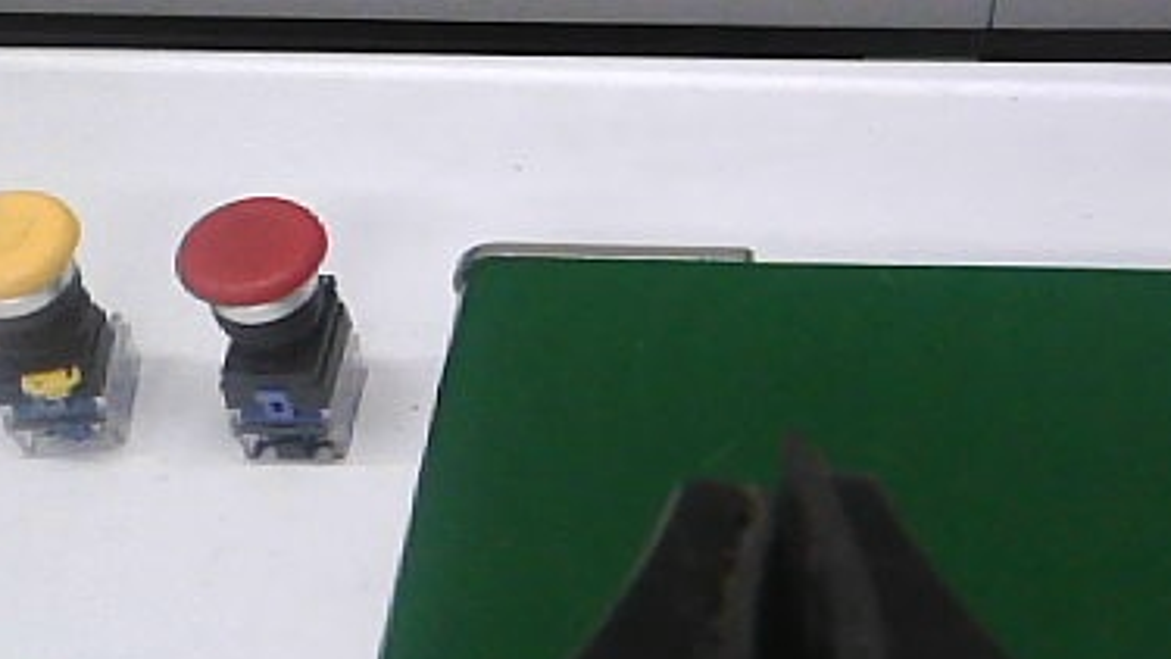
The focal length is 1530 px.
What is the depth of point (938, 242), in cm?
51.1
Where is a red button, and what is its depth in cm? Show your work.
Pixel: (251, 251)
Endpoints: (179, 251), (323, 251)
Apparent size = 323 - 179 = 144 px
Physical size ≈ 3.7 cm
Distance = focal length · physical size / apparent size = 1530 · 3.7 / 144 = 39.3 cm
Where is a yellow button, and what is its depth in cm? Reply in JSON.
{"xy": [1, 248], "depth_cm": 40.7}
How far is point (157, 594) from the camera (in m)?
0.42
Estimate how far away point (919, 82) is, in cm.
56.8
